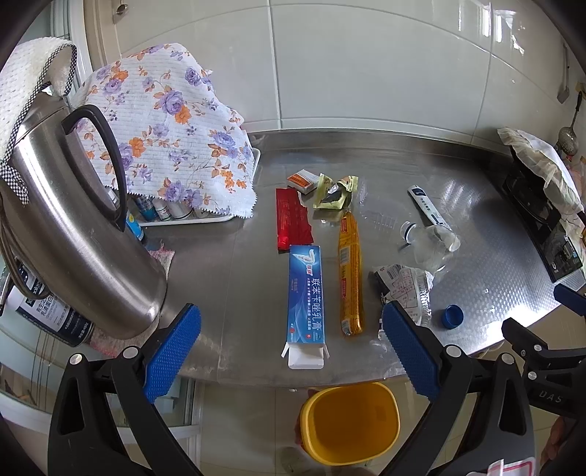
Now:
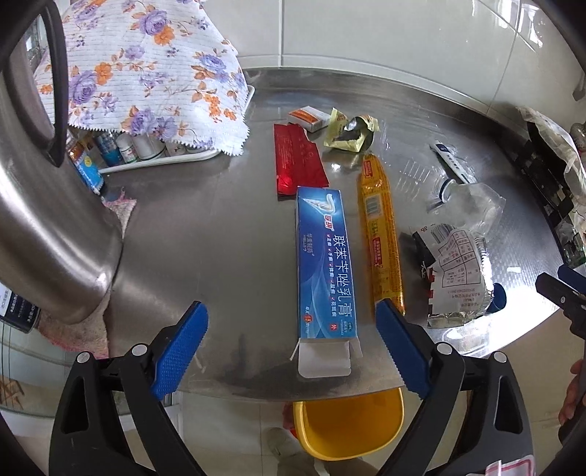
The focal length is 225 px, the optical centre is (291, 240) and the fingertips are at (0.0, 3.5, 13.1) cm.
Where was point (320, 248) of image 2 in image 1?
[302, 287]
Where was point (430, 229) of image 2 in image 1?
[386, 269]
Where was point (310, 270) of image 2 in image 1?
[295, 301]
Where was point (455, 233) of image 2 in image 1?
[402, 271]
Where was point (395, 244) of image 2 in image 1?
[356, 282]
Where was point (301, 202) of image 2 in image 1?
[292, 257]
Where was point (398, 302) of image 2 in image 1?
[355, 322]
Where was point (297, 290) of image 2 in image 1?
[287, 314]
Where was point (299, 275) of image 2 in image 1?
[288, 304]
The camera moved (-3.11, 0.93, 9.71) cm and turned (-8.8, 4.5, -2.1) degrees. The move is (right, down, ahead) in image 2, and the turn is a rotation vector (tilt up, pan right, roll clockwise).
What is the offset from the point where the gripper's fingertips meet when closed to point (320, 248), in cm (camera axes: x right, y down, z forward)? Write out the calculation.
In image 1: (302, 287)
Lens distortion: small
Without the rotation = (302, 287) rotated by (8.8, -4.5, 2.1) degrees = (283, 252)
Disparity in x = 283 - 320 = -37 px
Pixels from centre = 283 - 291 = -8 px
Depth = (focal length * move right - pixels from centre * move ahead) / disparity = (225 * (-3.11) - (-8) * 9.71) / (-37) = (-699.75 - (-77.68)) / (-37) = -622.07 / (-37) = 16.8 cm
Right of the camera = (x - centre x) * depth / focal length = (320 - 291) * 16.8 / 225 = 2.2 cm
Down from the camera = (y - centre y) * depth / focal length = (248 - 240) * 16.8 / 225 = 0.6 cm
Offset = (right, down, depth) - fingertips = (2.2, 0.6, 16.8) - (0.0, 3.5, 13.1) = (2.2, -2.9, 3.7) cm
Between the fingers? no
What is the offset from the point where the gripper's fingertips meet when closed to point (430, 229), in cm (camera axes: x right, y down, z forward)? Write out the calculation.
In image 1: (386, 269)
Lens distortion: too large to triangulate
Depth by eye: about 18.3 cm
Right of the camera: about 13.1 cm
Down from the camera: about -1.0 cm
Offset = (right, down, depth) - fingertips = (13.1, -1.0, 18.3) - (0.0, 3.5, 13.1) = (13.1, -4.5, 5.2) cm
Between the fingers? no
